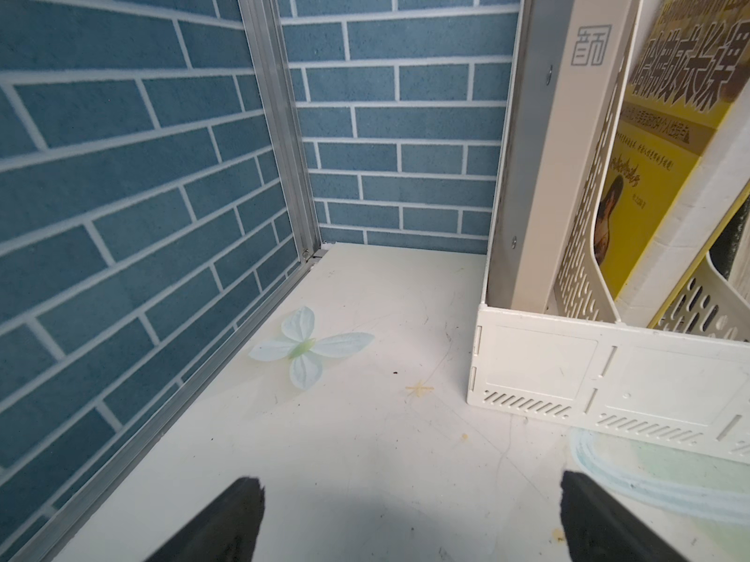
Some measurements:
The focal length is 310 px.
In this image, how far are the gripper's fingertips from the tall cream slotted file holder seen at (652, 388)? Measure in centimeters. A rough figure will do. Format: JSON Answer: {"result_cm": 19}
